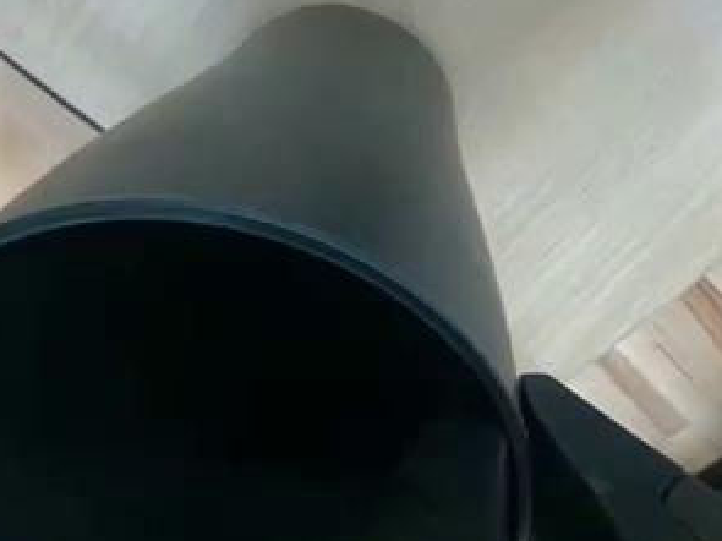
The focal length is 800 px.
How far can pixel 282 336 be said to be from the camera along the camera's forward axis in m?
0.171

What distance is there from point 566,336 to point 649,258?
3.6 centimetres

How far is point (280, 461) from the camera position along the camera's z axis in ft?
0.485

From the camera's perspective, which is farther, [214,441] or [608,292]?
[608,292]

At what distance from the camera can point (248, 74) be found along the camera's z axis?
0.141 m

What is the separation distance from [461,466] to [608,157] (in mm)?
158

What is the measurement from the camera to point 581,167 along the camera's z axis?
0.216 m

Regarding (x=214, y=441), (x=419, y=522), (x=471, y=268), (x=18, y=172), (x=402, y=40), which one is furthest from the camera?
(x=18, y=172)

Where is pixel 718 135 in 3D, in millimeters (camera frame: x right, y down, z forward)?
(97, -37, 207)

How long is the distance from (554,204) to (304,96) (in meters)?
0.114

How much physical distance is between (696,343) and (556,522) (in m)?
0.236

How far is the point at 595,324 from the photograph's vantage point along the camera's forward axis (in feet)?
0.789

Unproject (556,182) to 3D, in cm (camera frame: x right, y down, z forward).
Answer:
(5.5, -2.5, 21.8)

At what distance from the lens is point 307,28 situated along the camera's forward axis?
0.182 metres

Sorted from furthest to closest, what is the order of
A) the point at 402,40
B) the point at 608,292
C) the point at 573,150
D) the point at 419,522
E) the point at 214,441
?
the point at 608,292
the point at 573,150
the point at 402,40
the point at 214,441
the point at 419,522

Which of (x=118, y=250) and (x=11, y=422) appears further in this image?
(x=118, y=250)

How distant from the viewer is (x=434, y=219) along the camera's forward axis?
4.19 inches

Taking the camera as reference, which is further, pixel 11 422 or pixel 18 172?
pixel 18 172

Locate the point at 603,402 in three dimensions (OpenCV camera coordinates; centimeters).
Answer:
(9.8, 5.3, 31.3)

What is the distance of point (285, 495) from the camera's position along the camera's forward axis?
142mm

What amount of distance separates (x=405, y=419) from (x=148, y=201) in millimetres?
83

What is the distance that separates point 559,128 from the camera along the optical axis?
211 millimetres
